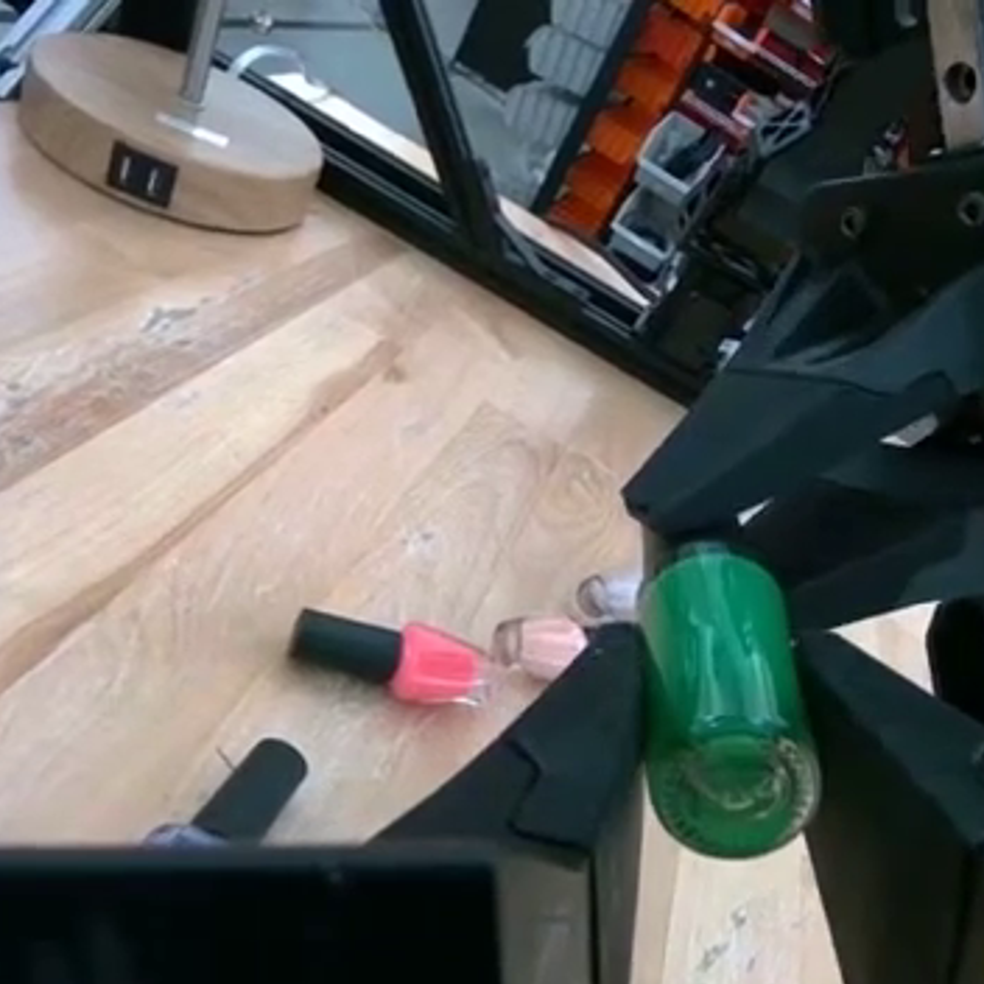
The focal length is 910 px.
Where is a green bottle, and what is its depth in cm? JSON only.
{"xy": [733, 753], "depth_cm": 8.6}
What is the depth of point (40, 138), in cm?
41.8
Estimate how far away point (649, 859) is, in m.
0.282
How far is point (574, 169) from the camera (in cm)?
247.3
